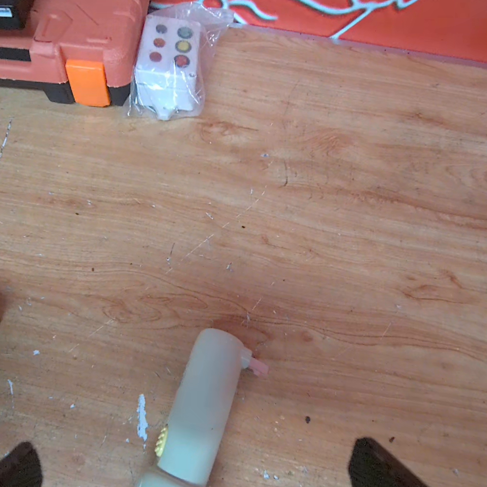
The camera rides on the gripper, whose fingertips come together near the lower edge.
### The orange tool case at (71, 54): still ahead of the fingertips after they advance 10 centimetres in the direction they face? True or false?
True

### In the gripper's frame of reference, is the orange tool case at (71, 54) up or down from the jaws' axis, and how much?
Up 12.0 centimetres

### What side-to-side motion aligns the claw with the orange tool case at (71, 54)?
Left 11.6 centimetres

